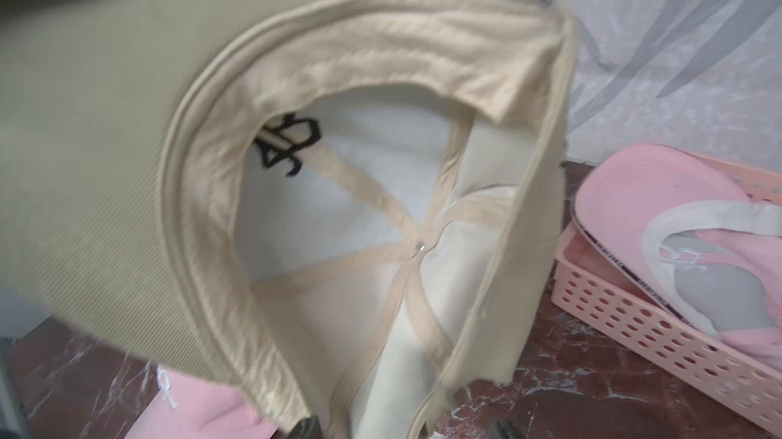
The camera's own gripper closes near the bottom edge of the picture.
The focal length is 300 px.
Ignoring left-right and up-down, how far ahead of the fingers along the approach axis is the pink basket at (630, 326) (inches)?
7 inches
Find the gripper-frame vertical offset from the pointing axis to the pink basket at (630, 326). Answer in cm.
9 centimetres down
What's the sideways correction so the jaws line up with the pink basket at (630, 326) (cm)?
21 centimetres to the right
